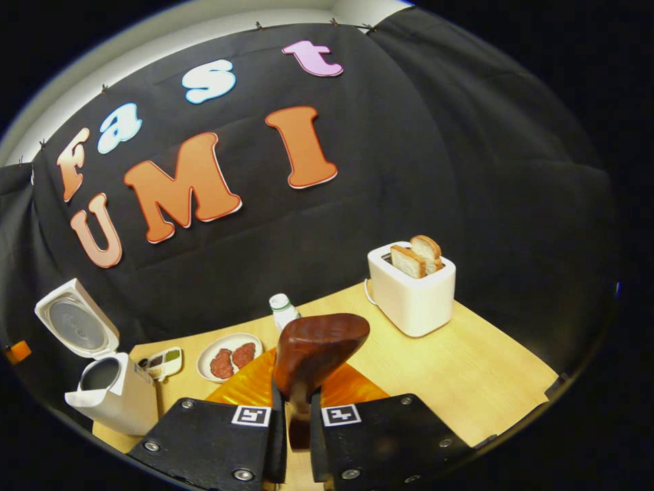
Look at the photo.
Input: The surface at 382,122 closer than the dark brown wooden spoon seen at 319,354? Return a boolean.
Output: false
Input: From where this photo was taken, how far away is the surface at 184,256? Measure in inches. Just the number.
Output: 24
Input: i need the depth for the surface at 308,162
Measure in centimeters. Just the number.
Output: 66
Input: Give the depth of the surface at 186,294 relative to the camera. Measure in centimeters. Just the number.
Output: 66
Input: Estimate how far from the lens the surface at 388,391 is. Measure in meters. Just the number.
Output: 0.30
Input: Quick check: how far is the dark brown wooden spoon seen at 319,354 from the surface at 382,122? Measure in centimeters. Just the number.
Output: 85
